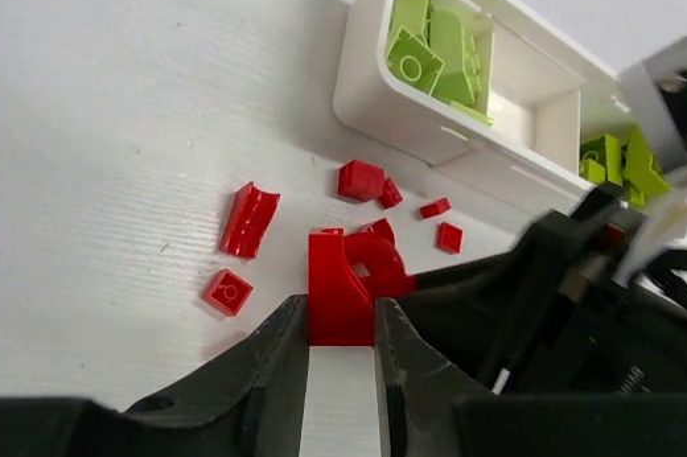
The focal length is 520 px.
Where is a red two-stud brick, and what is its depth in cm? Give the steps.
Pixel: (227, 291)
Edges: (210, 281), (243, 303)
Apparent size = sqrt((243 - 210)**2 + (303 - 281)**2) = 40 px
True size ~ 1.8 cm
Depth = focal length * true size / apparent size = 520 * 1.8 / 40 = 23.4 cm
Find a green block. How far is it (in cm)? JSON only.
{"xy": [412, 62], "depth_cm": 26.5}
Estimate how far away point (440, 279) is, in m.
0.257
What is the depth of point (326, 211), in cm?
27.9
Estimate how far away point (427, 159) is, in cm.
31.3
